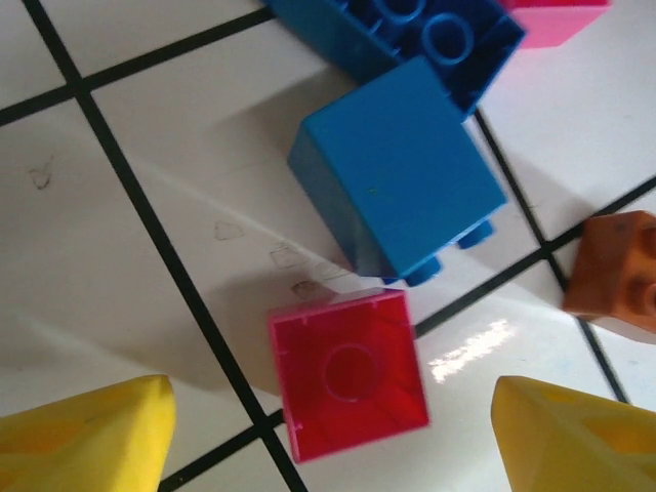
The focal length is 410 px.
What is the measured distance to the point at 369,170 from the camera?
0.273 ft

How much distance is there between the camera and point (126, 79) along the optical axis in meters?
0.10

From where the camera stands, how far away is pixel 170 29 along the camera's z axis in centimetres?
10.8

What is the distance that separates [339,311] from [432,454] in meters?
0.06

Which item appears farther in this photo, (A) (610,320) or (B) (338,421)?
(A) (610,320)

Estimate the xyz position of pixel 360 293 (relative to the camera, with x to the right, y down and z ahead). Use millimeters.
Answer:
(9, 12, 104)

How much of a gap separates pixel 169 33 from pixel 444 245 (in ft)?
0.30

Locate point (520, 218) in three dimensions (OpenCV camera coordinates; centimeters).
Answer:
(6.0, -0.9, 12.4)

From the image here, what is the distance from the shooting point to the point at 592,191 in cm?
13.0

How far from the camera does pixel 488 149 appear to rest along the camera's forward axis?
0.12 meters

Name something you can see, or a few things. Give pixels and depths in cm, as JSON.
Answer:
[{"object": "magenta lego", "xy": [349, 374], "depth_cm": 9.3}]

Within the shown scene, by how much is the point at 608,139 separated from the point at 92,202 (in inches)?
6.19

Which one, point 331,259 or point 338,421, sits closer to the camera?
point 338,421

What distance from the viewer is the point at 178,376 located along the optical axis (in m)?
0.10

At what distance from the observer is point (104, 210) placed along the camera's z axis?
0.334 ft

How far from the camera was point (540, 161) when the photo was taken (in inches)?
5.01

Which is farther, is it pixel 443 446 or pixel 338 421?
pixel 443 446

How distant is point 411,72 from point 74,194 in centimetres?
8.6
